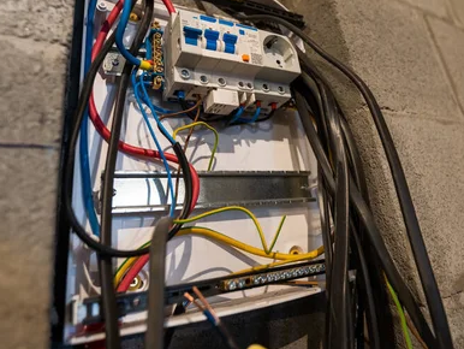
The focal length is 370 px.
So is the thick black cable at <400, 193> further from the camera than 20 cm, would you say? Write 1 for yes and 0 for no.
1
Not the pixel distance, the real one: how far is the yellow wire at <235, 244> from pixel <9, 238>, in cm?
Approximately 22.9 cm.
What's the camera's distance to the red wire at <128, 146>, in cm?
It's about 40.7 cm away.
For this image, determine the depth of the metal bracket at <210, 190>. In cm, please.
Estimated at 42.7 cm.
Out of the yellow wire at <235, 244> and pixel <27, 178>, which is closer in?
The closer one is pixel <27, 178>.
